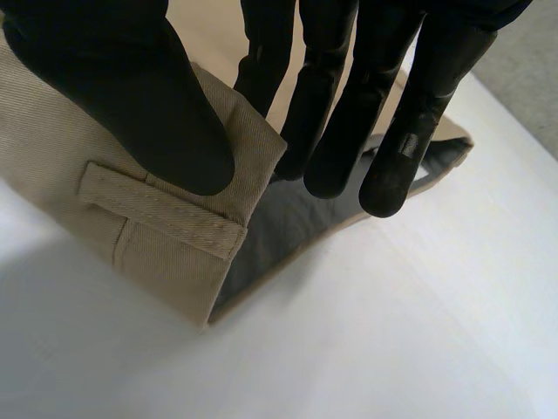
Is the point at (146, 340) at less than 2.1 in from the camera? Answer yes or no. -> No
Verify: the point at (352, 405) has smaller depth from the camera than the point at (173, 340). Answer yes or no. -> No
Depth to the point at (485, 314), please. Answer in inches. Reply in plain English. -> Depth: 9.7 in.
